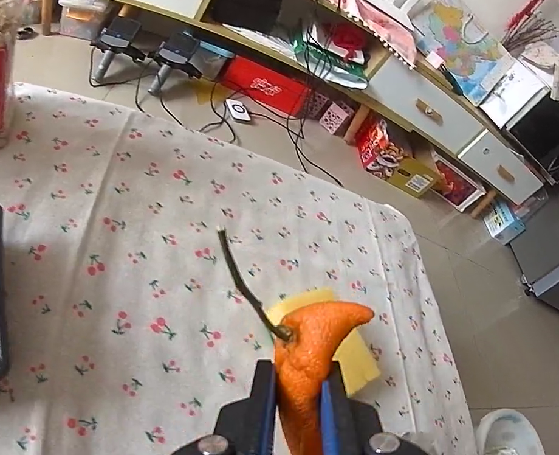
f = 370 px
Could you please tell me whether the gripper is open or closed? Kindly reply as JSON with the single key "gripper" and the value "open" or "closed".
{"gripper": "closed"}
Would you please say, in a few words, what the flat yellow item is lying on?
On the patterned tablecloth
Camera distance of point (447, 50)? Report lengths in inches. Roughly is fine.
46 inches
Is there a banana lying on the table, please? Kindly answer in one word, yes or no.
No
